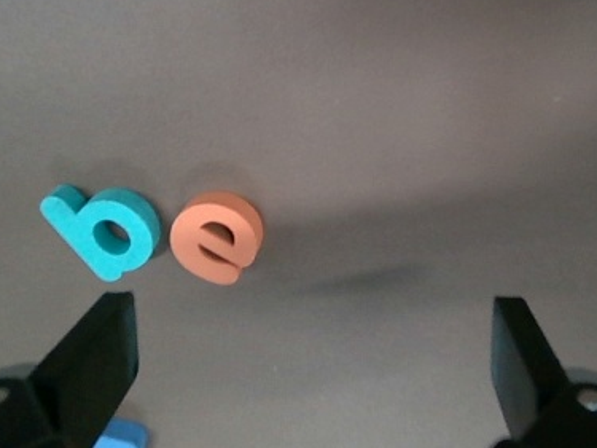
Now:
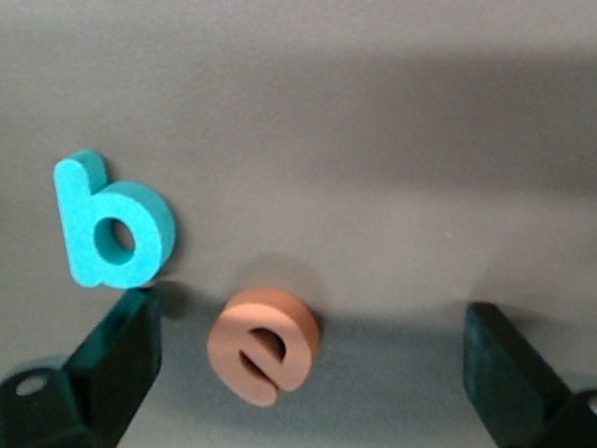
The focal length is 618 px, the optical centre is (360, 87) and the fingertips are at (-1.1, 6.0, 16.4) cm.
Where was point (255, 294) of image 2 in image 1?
[199, 198]
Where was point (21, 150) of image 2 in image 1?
out of view
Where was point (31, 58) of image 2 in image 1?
out of view
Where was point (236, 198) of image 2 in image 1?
[162, 127]
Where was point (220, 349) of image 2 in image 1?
[182, 247]
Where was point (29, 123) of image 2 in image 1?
out of view
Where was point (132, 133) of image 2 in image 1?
[66, 98]
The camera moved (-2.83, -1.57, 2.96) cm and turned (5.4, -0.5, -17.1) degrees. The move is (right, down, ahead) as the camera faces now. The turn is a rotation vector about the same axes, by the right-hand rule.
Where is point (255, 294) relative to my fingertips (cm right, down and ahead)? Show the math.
Match in image 1: (199, 198)
Lens distortion: small
Without the rotation = (199, 198) rotated by (-5.4, 0.5, 17.1) degrees = (167, 205)
Parallax in y = 205 - 294 = -89 px
Pixels from centre = 205 - 87 = 118 px
Depth = (focal length * move down - pixels from centre * move ahead) / parallax = (618 * (-1.57) - 118 * 2.96) / (-89) = (-970.26 - 349.28) / (-89) = -1319.54 / (-89) = 14.8 cm
Right of the camera = (x - centre x) * depth / focal length = (255 - 360) * 14.8 / 618 = -2.5 cm
Down from the camera = (y - centre y) * depth / focal length = (294 - 87) * 14.8 / 618 = 5.0 cm
Offset = (right, down, depth) - fingertips = (-2.5, 5.0, 14.8) - (-1.1, 6.0, 16.4) = (-1.4, -1.0, -1.6) cm
Between the fingers? maybe
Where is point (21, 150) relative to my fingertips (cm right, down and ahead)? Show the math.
Match in image 1: out of view, so can't triangulate
Estimated depth ≈ 15.1 cm
Right of the camera = (x - centre x) * depth / focal length = (21 - 360) * 15.1 / 618 = -8.3 cm
Down from the camera = (y - centre y) * depth / focal length = (150 - 87) * 15.1 / 618 = 1.5 cm
Offset = (right, down, depth) - fingertips = (-8.3, 1.5, 15.1) - (-1.1, 6.0, 16.4) = (-7.2, -4.5, -1.3) cm
Between the fingers? no
